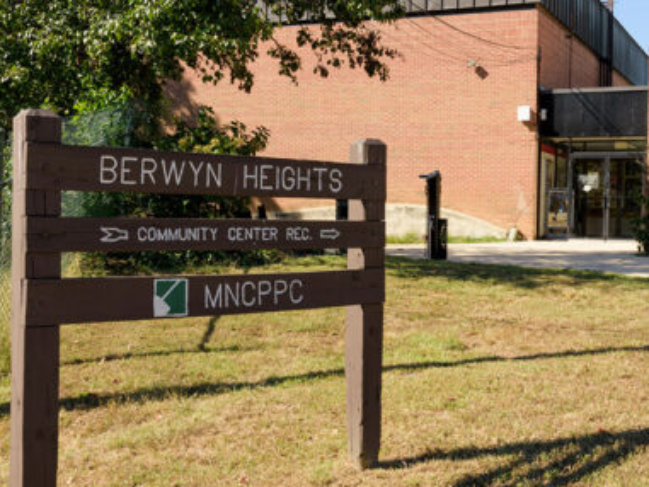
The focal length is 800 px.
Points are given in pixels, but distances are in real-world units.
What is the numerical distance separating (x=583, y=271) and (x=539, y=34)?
984 cm

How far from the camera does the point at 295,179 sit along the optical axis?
3890 mm

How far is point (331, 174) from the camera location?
13.3ft

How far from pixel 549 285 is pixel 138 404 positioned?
6.54 metres

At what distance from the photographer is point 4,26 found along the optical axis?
1338cm

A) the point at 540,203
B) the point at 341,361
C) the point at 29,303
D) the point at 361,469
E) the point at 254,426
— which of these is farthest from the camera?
the point at 540,203

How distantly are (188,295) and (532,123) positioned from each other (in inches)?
688

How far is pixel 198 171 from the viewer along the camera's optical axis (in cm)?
352

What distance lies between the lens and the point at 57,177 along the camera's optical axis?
318cm

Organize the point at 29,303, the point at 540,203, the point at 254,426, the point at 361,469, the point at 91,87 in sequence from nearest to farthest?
the point at 29,303, the point at 361,469, the point at 254,426, the point at 91,87, the point at 540,203

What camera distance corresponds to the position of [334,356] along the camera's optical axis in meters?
6.86

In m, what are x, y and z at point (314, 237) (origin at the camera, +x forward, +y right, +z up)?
(4.01, -0.05, 0.03)

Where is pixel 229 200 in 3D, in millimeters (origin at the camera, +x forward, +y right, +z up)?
(13115, -1513, 700)

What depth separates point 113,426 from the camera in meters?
5.23

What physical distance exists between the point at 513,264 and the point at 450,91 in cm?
874

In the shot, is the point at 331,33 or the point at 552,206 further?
the point at 552,206

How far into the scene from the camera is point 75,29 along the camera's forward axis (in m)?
12.1

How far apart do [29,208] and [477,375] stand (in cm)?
396

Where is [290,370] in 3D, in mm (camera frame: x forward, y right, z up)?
(6405, -261, -1008)

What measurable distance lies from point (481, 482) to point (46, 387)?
2143mm

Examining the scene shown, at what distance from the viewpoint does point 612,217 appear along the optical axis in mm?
21204

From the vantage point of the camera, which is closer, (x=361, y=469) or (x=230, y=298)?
(x=230, y=298)

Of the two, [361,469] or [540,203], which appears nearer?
[361,469]
